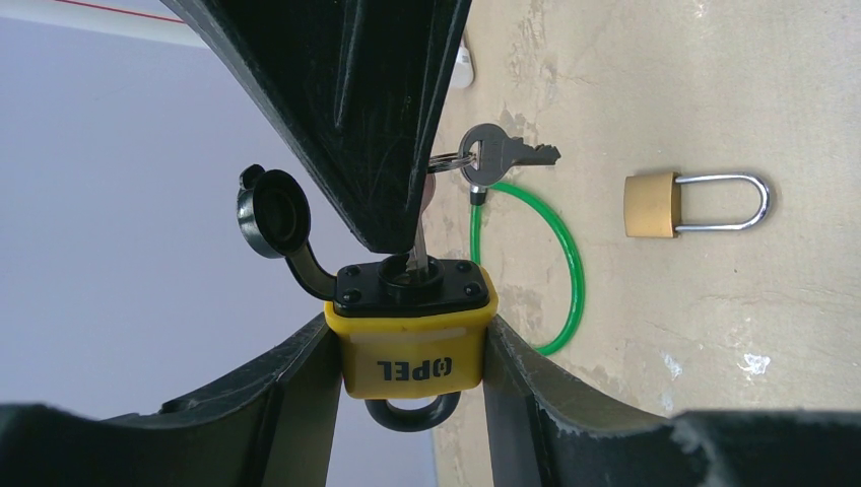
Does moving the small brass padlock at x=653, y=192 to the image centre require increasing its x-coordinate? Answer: no
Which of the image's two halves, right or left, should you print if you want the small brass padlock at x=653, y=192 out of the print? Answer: left
